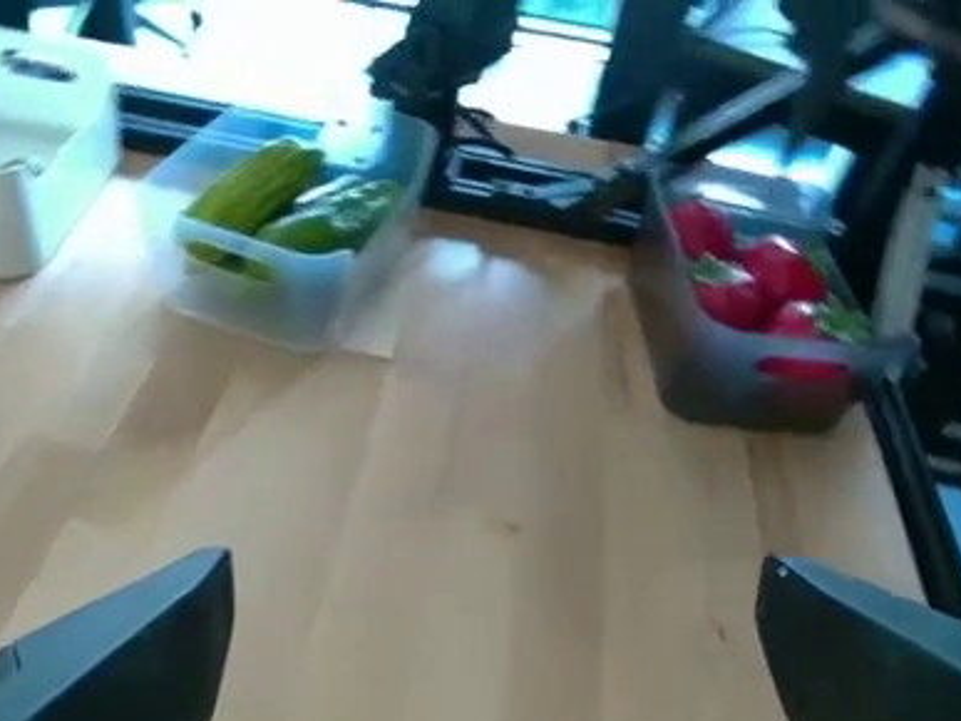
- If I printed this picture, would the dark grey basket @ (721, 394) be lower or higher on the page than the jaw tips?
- Higher
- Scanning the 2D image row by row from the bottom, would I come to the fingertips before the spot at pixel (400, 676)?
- No
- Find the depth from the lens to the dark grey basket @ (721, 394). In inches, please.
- 19.8 in
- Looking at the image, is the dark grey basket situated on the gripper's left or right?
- Right
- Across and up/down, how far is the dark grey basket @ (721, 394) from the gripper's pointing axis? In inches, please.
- Right 6.9 in, down 3.1 in
